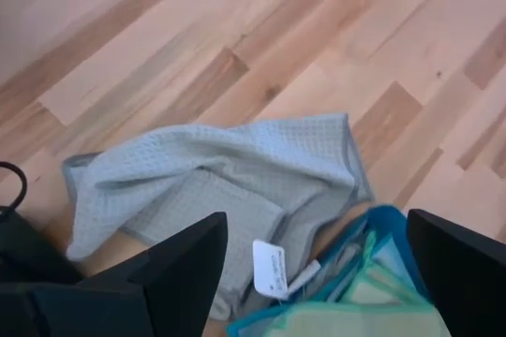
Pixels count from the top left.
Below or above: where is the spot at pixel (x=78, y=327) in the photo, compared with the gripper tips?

The spot at pixel (x=78, y=327) appears below the gripper tips in the photo.

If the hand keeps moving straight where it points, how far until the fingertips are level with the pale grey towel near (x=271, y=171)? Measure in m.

The pale grey towel near (x=271, y=171): 0.198 m.

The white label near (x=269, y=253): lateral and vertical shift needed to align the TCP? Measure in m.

Move 0.027 m left and 0.106 m down.

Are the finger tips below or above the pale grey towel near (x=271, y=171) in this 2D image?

The finger tips appear below the pale grey towel near (x=271, y=171) in the 2D image.

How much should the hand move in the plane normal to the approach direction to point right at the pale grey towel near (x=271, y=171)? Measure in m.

You'd move 0.028 m left and 0.052 m down.

